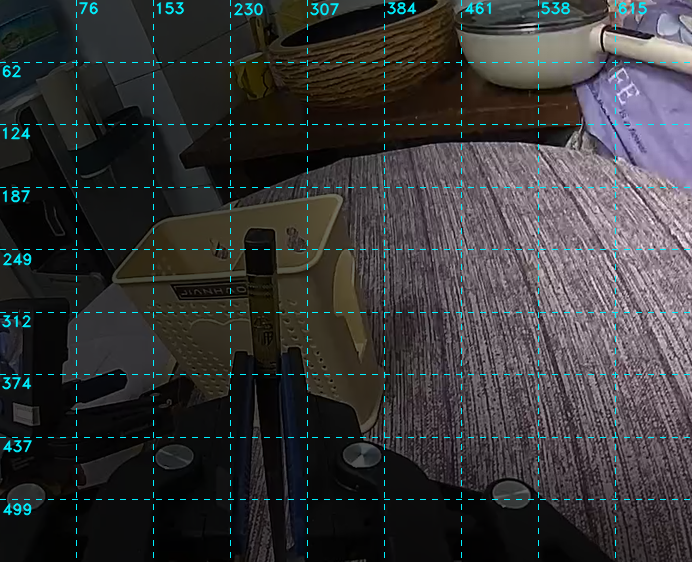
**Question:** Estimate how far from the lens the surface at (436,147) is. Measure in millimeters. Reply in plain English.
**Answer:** Seen from the camera, the surface at (436,147) lies at a depth of 643 mm.

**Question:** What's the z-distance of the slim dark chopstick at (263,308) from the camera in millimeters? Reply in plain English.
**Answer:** The photo places the slim dark chopstick at (263,308) at a depth of 108 mm.

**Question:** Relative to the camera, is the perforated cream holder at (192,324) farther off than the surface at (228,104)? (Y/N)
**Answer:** N

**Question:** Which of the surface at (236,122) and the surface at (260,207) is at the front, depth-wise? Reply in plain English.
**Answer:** Of the surface at (236,122) and the surface at (260,207), the camera is closer to the surface at (260,207).

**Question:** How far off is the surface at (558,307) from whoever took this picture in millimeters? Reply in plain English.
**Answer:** From the viewpoint of this photo, the surface at (558,307) is 370 mm away.

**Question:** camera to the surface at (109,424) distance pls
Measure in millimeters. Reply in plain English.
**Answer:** The depth of the surface at (109,424) is 262 mm.

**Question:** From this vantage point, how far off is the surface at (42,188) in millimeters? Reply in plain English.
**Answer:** In camera coordinates, the surface at (42,188) has a depth of 855 mm.

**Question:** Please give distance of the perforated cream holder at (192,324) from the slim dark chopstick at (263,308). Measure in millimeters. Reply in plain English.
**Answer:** The actual distance between the perforated cream holder at (192,324) and the slim dark chopstick at (263,308) is close to 200 mm.

